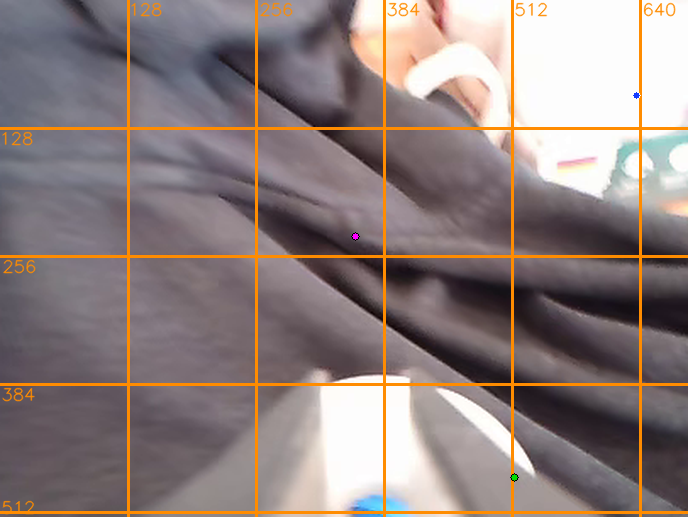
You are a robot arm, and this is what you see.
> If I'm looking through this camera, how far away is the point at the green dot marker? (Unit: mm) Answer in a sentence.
The point at the green dot marker is at a depth of 94 millimetres.
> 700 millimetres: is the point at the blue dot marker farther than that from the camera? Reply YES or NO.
NO
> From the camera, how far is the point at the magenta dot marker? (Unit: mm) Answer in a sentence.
The depth at the point at the magenta dot marker is 397 millimetres.
